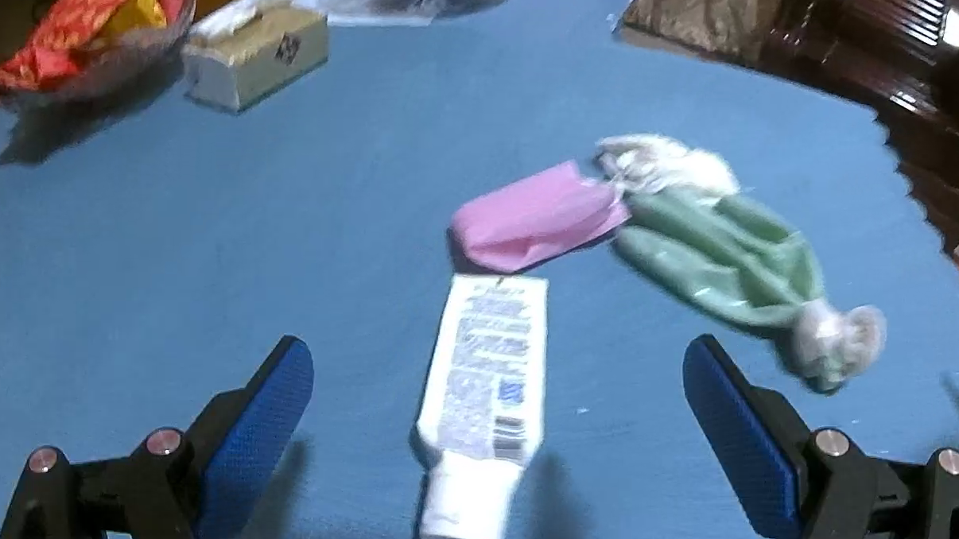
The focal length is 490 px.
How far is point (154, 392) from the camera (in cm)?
17.5
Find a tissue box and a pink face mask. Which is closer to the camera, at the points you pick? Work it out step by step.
Tissue box: pixel (246, 51), depth ~ 34.8 cm
Pink face mask: pixel (550, 212), depth ~ 24.3 cm
Comparison: 24.3 < 34.8
Closer: pink face mask
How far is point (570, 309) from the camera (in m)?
0.23
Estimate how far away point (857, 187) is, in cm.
32.6
